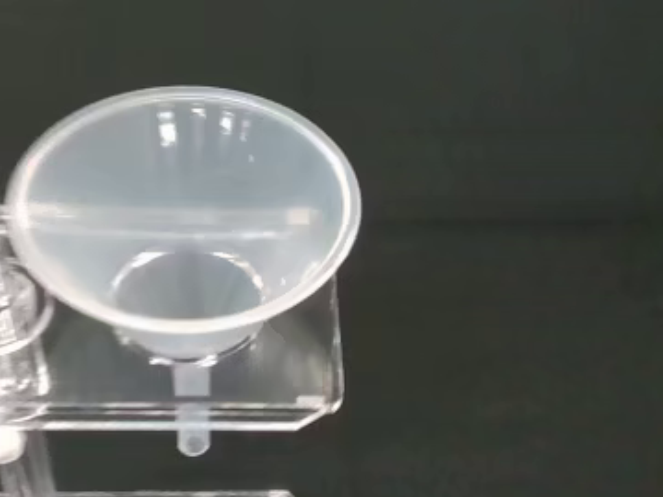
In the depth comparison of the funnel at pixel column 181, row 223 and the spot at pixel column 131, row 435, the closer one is the funnel at pixel column 181, row 223.
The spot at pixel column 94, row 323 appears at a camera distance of 30.7 cm.
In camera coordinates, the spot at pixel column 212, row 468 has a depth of 49.4 cm.
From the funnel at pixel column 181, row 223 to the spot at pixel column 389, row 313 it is 25.6 cm.
